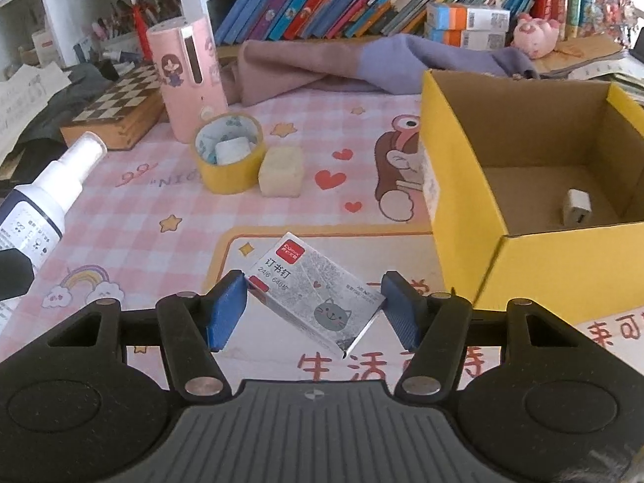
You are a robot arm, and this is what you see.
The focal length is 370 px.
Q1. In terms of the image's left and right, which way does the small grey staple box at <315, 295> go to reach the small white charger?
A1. Right.

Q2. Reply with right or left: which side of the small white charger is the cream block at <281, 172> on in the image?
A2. Left.

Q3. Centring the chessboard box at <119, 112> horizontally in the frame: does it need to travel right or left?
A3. Right.

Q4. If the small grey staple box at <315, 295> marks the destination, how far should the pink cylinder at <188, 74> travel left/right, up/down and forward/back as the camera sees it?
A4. Right by 15.3 cm; down by 18.4 cm; back by 29.3 cm.

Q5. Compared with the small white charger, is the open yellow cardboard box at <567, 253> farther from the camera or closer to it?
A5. Closer.

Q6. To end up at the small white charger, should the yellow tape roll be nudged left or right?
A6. Right.

